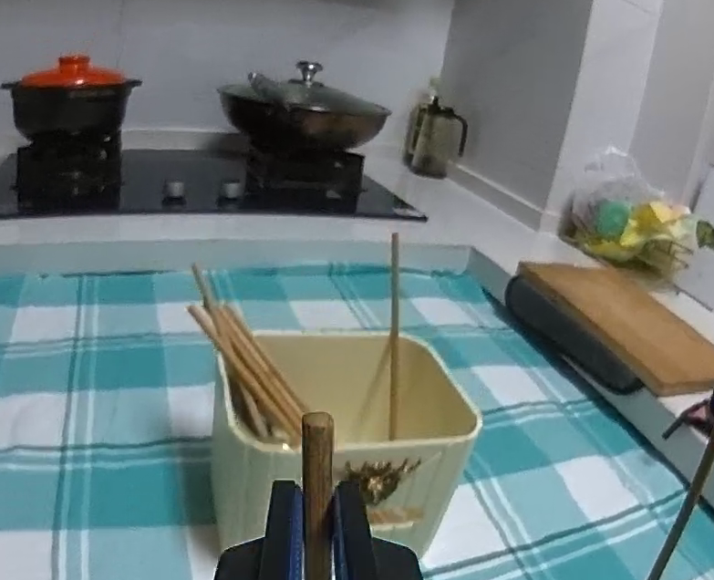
Can you tell if the spot at (437, 155) is more than 30 in away from the camera? Return a boolean.
True
How far back from the lens is the spot at (163, 387)?
20.1 in
Not the pixel distance, the real one: how far is the spot at (243, 112) from the spot at (163, 387)?
22.5 in
Which of the two, the spot at (536, 146) or the spot at (387, 128), is further from the camera?
The spot at (387, 128)
